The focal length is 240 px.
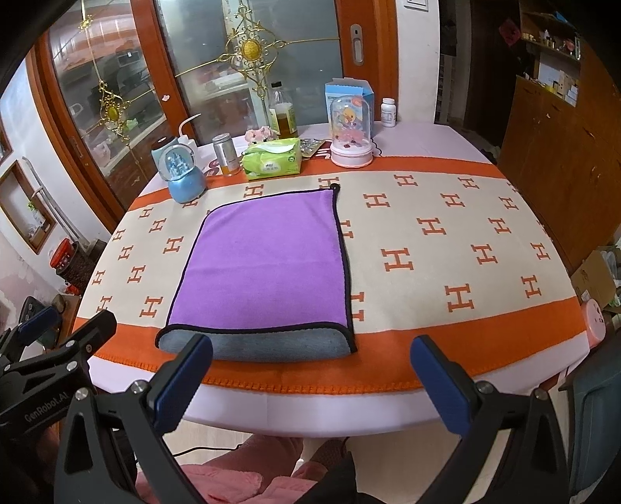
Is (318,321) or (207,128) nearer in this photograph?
(318,321)

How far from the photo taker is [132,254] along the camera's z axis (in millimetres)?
459

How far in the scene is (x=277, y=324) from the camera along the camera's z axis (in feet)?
1.042

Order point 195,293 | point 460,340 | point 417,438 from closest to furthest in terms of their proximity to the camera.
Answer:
point 460,340, point 195,293, point 417,438

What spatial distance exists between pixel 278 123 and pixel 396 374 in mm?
709

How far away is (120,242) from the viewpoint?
1.641 feet

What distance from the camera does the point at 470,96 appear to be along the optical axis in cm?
210.7

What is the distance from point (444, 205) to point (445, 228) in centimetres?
7.0

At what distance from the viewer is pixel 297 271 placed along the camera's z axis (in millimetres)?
368

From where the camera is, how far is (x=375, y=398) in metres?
0.248

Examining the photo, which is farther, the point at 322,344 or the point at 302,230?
the point at 302,230

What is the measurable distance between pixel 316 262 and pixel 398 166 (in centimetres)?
35.5

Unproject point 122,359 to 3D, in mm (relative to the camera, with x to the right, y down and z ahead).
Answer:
(-342, 169, 301)

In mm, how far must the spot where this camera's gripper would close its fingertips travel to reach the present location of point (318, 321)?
189

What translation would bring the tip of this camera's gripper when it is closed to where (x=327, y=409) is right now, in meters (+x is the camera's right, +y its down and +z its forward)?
(0.018, 0.136, 0.119)

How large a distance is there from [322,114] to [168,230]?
68.7 centimetres

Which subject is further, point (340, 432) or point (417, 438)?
point (417, 438)

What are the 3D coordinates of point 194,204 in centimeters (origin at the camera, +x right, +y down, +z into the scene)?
(-29.4, -15.5, 53.1)

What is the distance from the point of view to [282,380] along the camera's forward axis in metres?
0.274

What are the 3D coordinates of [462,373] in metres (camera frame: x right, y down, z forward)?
(0.061, 0.043, 0.075)

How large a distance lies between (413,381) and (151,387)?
0.280m

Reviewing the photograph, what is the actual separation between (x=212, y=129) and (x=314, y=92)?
43.1 cm

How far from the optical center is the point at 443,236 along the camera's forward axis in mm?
381

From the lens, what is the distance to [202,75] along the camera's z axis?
59.2cm

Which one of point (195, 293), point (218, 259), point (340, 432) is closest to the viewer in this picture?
point (340, 432)

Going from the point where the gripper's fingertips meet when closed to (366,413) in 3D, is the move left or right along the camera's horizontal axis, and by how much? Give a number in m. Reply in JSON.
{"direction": "right", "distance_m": 0.065}

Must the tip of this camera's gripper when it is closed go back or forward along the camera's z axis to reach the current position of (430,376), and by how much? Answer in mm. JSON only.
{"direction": "back", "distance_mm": 41}
